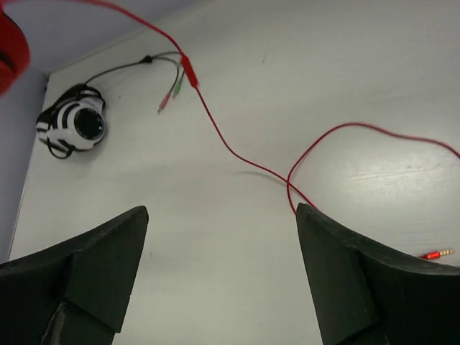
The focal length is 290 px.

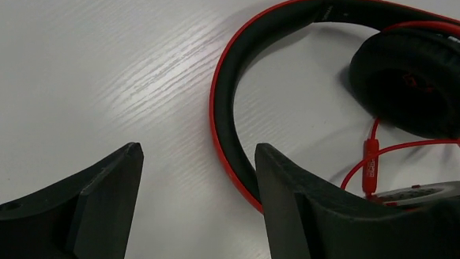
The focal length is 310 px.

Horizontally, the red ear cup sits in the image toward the right.
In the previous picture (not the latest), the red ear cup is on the left.
